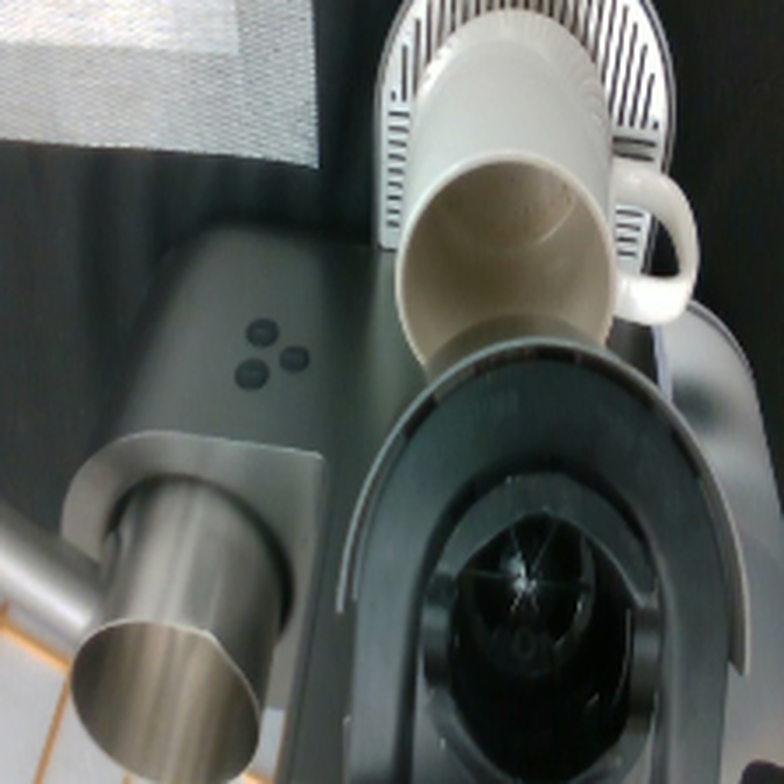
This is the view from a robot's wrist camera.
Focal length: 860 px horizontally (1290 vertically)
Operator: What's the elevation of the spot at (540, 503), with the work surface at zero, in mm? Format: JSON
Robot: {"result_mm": 265}
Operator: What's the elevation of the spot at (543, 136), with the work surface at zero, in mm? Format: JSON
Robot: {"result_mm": 97}
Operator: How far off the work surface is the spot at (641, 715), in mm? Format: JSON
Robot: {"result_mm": 279}
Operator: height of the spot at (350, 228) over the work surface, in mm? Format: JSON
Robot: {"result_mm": 0}
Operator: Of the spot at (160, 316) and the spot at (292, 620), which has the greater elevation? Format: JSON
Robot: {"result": "spot at (292, 620)"}
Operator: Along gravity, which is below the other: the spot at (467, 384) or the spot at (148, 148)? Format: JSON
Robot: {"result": "spot at (148, 148)"}
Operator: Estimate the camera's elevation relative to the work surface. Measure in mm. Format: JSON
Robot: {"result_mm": 418}
